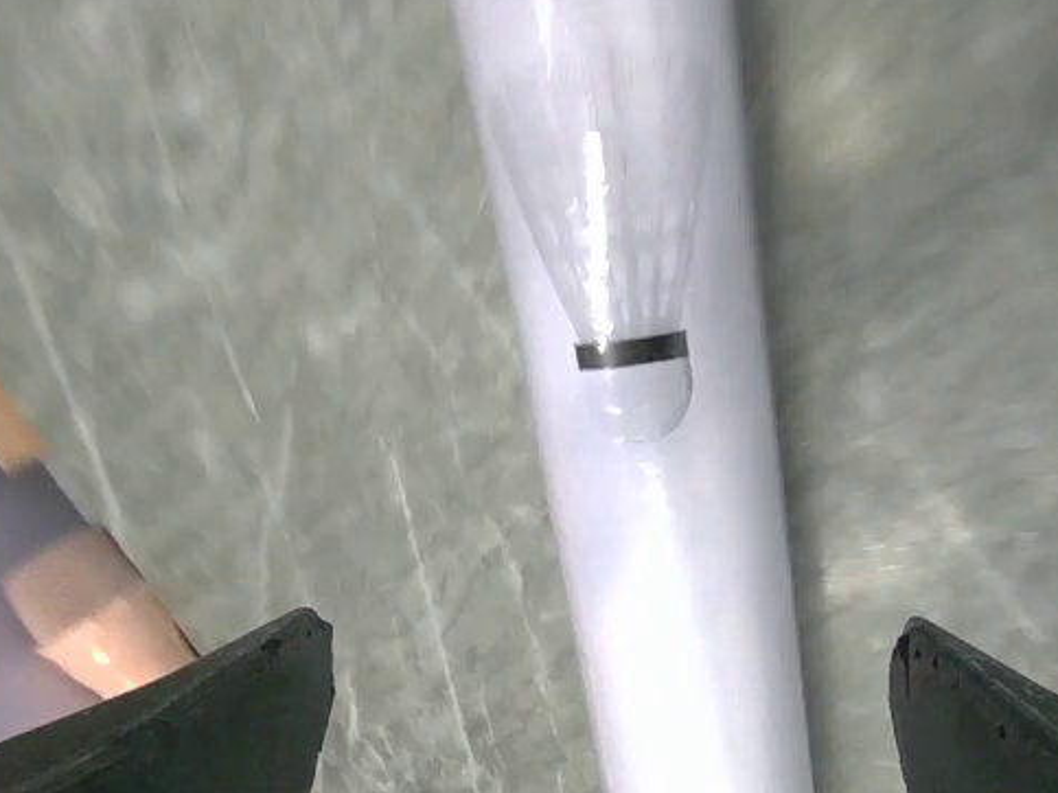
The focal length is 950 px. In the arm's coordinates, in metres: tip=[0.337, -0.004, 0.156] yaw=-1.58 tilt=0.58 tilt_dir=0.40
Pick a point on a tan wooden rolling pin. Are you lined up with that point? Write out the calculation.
Tan wooden rolling pin: at (95, 616)
Going straight down, the gripper lands at: (725, 461)
Gap right in the picture ≈ -0.245 m
Gap up in the picture ≈ -0.092 m
Picture right, in the arm's axes = (cos(yaw), sin(yaw)) = (cos(-1.58), sin(-1.58)) = (-0.009, -1.000)
Picture up, in the arm's axes = (-sin(yaw), cos(yaw)) = (1.000, -0.009)
Move = gap right × picture right + gap up × picture up = -0.245 × (-0.009, -1.000) + (-0.092) × (1.000, -0.009) = (-0.090, 0.246) m
Target = tip + move = (0.337, -0.004) + (-0.090, 0.246) = (0.247, 0.242) m
Distance to move = √((-0.090)² + 0.246²) = 0.262 m
Lined up (within 0.02 m)? 0.262 ≥ 0.02, so no
